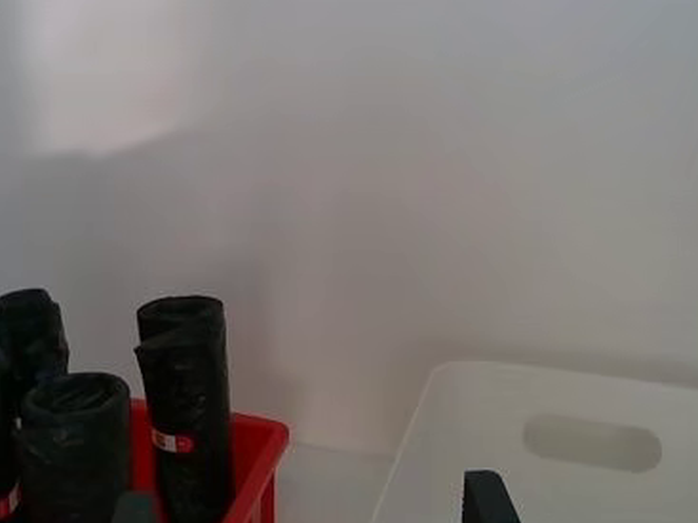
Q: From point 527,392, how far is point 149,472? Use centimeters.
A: 25.1 cm
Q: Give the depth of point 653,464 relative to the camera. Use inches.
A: 18.2 in
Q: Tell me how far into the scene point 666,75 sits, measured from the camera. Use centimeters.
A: 45.8 cm
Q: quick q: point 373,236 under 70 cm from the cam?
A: Yes
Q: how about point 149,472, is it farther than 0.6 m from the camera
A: No
